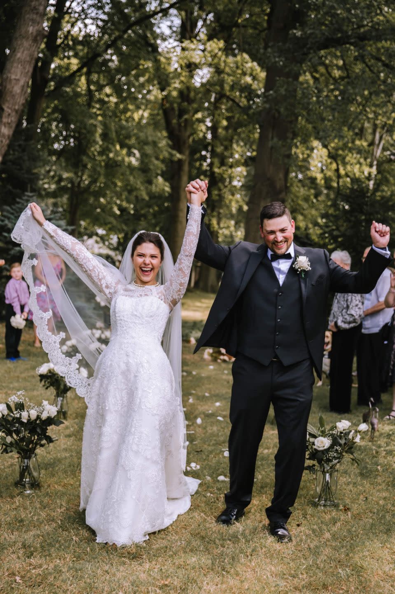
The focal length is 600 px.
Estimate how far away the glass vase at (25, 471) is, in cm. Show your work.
Opposite edges: (33, 454), (31, 493)
True size ≈ 35.5 cm
Apparent size = √((33 - 31)² + (493 - 454)²) = 39 px
Distance from the camera = focal length · true size / apparent size = 600 · 35.5 / 39 = 546.2 cm
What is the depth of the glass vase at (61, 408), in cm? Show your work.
Opposite edges: (62, 394), (63, 420)
True size ≈ 32.7 cm
Apparent size = √((63 - 62)² + (420 - 394)²) = 26 px
Distance from the camera = focal length · true size / apparent size = 600 · 32.7 / 26 = 754.6 cm
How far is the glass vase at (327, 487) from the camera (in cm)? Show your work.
Opposite edges: (326, 469), (325, 506)
True size ≈ 32.2 cm
Apparent size = √((326 - 325)² + (506 - 469)²) = 37 px
Distance from the camera = focal length · true size / apparent size = 600 · 32.2 / 37 = 522.2 cm
